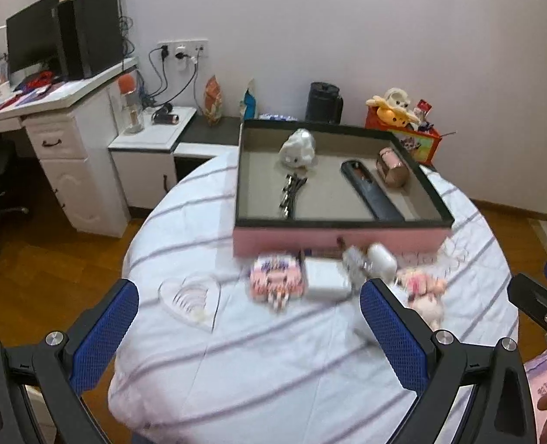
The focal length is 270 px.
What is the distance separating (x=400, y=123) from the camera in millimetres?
958

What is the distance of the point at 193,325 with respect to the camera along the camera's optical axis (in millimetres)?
237

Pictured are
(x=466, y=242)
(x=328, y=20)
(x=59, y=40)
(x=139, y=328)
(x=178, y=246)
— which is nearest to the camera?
(x=139, y=328)

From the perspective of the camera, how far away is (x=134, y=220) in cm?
124.8

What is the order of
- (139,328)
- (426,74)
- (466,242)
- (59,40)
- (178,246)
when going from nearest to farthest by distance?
(139,328) → (178,246) → (466,242) → (59,40) → (426,74)

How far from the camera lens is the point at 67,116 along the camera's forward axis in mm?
662

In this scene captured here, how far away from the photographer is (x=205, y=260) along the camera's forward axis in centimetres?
29.0

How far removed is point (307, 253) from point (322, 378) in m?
0.136

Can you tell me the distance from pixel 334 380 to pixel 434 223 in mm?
217

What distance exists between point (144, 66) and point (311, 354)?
134.4 centimetres

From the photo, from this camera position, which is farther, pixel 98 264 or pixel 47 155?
pixel 98 264

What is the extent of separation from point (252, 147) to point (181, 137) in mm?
733

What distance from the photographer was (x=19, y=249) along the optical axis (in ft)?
3.232

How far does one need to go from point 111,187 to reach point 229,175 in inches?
35.28

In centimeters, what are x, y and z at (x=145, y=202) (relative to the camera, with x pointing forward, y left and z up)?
(117.3, 61.0, 8.7)

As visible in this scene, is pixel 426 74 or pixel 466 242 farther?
pixel 426 74

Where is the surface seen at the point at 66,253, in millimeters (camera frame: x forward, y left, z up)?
(1048, 1033, -178)

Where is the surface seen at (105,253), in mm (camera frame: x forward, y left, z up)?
(1096, 797, -162)

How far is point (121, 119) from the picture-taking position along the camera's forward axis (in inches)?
37.51

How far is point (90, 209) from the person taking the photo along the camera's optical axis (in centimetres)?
100.7

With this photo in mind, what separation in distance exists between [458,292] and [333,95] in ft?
3.097

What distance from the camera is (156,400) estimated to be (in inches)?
7.43

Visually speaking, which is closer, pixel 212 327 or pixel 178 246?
pixel 212 327
